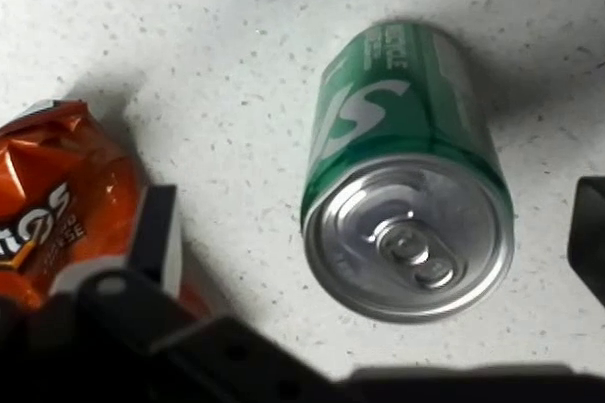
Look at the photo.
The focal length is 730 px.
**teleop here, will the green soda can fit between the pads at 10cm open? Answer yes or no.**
Yes

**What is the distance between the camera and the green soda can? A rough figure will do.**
18cm

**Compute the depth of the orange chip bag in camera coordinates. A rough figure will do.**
28cm

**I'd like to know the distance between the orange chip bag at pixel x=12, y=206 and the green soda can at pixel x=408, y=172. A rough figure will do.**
16cm

